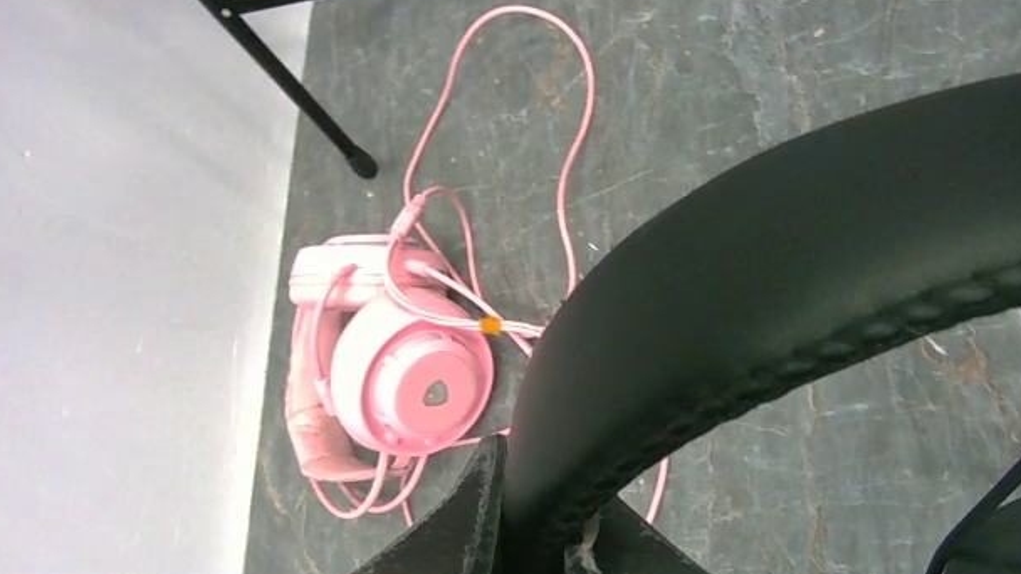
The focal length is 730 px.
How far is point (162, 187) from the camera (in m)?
0.61
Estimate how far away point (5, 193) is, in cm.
53.1
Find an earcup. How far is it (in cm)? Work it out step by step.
Position in the image: (410, 370)
Opposite edges: (333, 355), (480, 413)
Size in pixels = √((480 - 333)² + (413 - 355)²) = 158 px
Actual size ≈ 9.9 cm
Distance = focal length × actual size / size in pixels = 730 × 9.9 / 158 = 45.7 cm
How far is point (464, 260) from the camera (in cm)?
51.1
